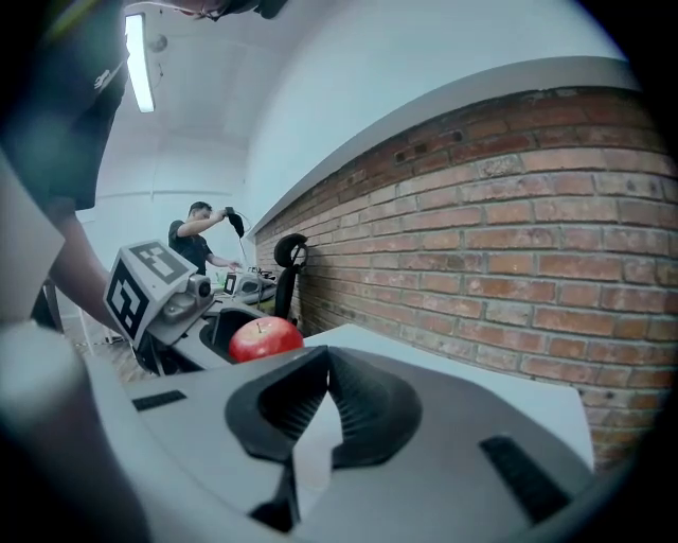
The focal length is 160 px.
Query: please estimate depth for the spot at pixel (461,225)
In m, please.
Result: 0.342 meters
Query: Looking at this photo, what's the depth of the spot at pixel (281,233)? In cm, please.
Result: 133.3 centimeters
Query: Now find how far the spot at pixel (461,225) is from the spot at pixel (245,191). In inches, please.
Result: 101.2 inches
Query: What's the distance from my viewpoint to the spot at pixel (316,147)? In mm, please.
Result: 581 millimeters
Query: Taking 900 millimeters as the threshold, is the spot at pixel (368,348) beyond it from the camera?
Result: no
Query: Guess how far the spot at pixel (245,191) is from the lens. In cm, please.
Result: 203.1 centimeters
